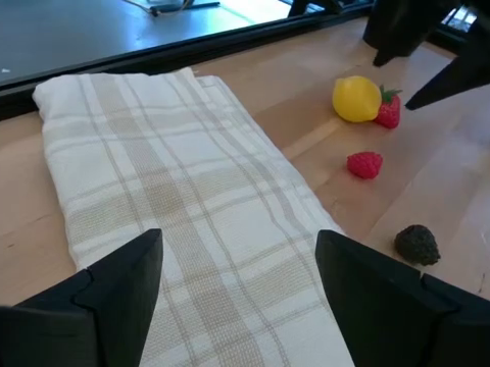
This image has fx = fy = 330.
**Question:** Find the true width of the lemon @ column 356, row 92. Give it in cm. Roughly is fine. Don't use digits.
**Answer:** five centimetres

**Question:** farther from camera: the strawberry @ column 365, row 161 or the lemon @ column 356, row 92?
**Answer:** the lemon

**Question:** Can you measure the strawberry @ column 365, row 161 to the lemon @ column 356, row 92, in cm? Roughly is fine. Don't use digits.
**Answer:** nine centimetres

